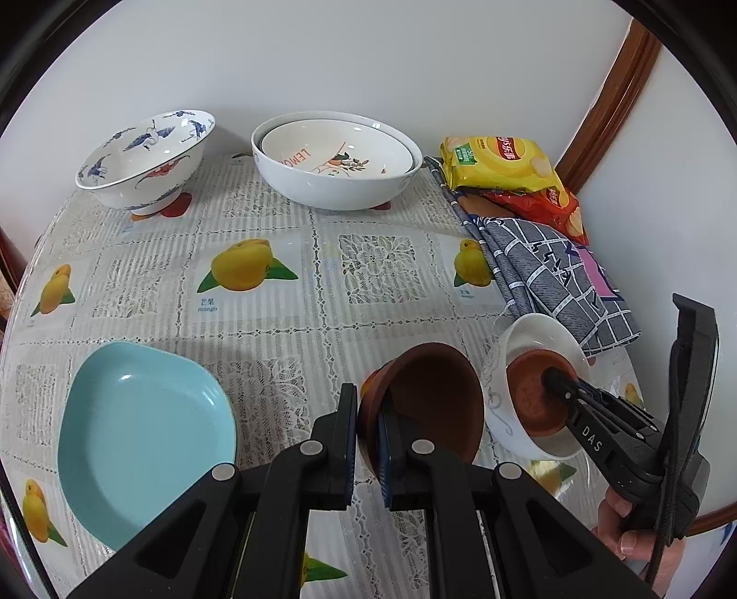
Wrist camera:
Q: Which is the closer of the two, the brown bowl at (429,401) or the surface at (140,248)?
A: brown bowl at (429,401)
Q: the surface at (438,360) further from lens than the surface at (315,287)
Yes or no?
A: no
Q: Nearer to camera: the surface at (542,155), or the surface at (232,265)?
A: surface at (232,265)
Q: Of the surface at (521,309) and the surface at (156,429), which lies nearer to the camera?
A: surface at (156,429)
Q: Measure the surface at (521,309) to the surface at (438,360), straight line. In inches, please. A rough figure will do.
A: 8
